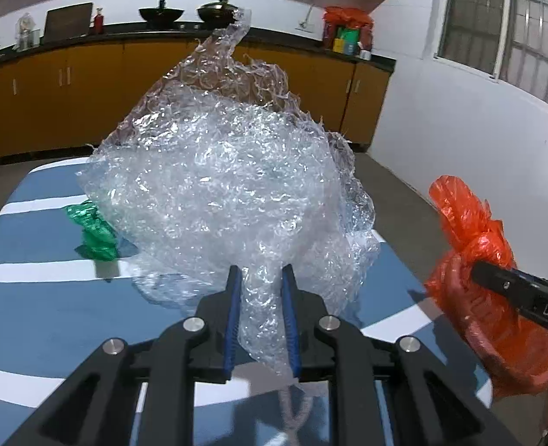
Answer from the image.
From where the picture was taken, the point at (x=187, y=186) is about thirteen centimetres away.
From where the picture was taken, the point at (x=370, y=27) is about one hundred seventy-four centimetres away.
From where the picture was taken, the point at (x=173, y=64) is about one hundred twenty-five centimetres away.
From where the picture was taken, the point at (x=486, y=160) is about one hundred sixteen centimetres away.
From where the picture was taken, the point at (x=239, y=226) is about twelve centimetres away.
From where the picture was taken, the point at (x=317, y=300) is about nine centimetres away.
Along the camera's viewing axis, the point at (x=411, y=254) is one hundred sixteen centimetres out.
